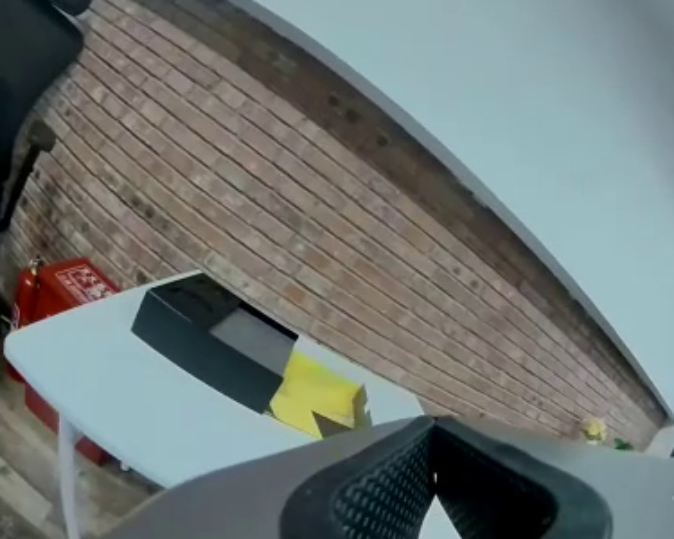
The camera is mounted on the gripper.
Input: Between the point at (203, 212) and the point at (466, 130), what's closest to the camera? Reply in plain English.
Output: Between the point at (203, 212) and the point at (466, 130), the one closer to the camera is the point at (466, 130).
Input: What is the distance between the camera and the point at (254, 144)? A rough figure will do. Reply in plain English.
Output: Along the camera's viewing axis, the point at (254, 144) is 777mm out.
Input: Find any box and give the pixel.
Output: (209, 340)
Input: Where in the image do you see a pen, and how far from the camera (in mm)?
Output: I'd need a view that shows the pen, and this one doesn't.
